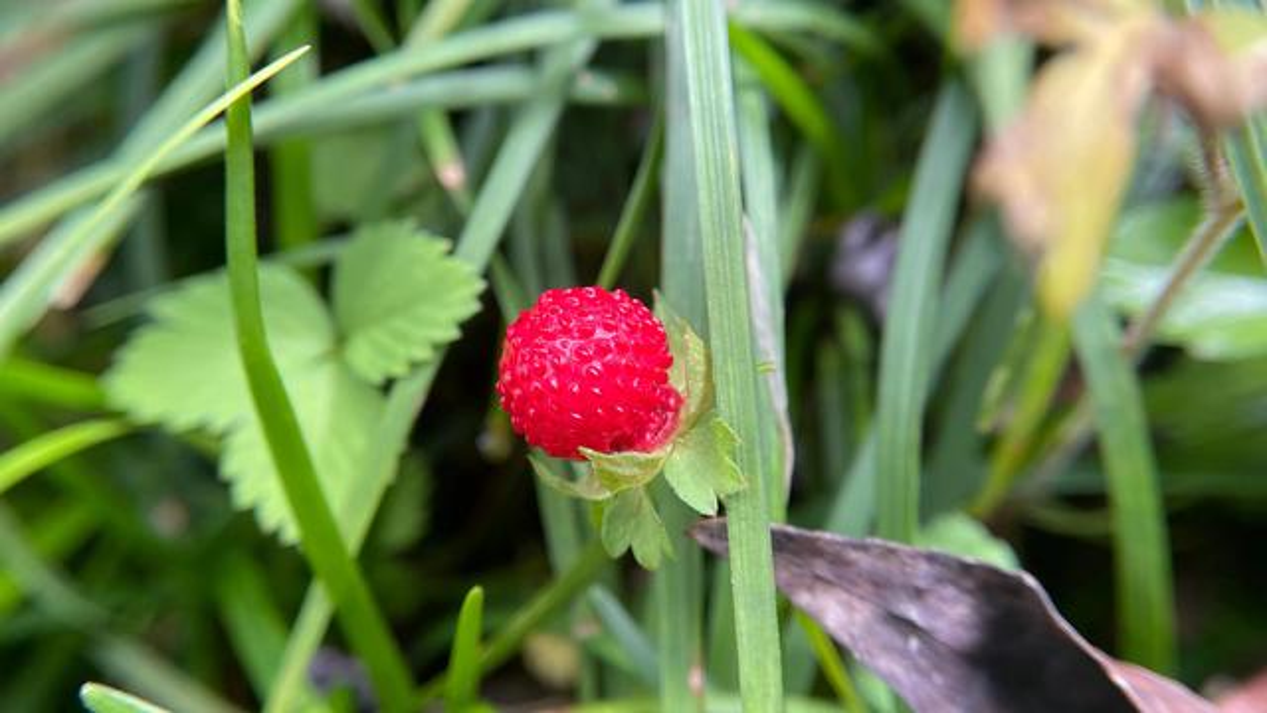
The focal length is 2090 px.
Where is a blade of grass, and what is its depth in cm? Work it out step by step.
Position in the image: (763, 284)
Opposite edges: (747, 62), (782, 517)
Span in pixels = sqrt((782 - 747)^2 + (517 - 62)^2) = 456 px
Actual span ≈ 3.2 cm
Distance from the camera = focal length * actual span / span in pixels = 2090 * 3.2 / 456 = 14.7 cm
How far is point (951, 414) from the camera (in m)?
0.17
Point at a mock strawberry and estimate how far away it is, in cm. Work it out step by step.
Position in the image: (588, 375)
Opposite edges: (507, 335), (678, 416)
Span in pixels = sqrt((678 - 507)^2 + (416 - 335)^2) = 189 px
Actual span ≈ 1.1 cm
Distance from the camera = focal length * actual span / span in pixels = 2090 * 1.1 / 189 = 12.2 cm
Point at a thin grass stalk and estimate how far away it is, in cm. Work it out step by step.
Position in the image: (919, 309)
Opposite edges: (883, 535), (951, 84)
Span in pixels = sqrt((951 - 883)^2 + (535 - 84)^2) = 456 px
Actual span ≈ 3.4 cm
Distance from the camera = focal length * actual span / span in pixels = 2090 * 3.4 / 456 = 15.6 cm
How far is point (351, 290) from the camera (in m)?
0.16
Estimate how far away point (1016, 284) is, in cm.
16.7
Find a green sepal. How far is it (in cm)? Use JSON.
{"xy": [687, 365], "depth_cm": 12.7}
